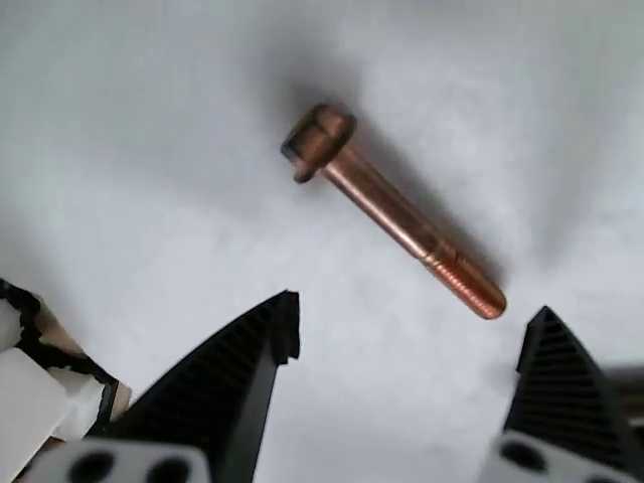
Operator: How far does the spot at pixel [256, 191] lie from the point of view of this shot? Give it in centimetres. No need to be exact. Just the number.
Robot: 14
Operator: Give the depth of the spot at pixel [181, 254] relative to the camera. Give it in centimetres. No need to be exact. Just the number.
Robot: 17
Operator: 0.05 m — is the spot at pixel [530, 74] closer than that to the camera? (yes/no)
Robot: No
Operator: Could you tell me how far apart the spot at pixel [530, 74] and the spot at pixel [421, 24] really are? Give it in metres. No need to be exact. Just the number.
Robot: 0.03
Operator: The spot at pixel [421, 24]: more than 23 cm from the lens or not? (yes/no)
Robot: No
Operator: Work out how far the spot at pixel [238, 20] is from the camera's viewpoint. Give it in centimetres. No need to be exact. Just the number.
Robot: 12
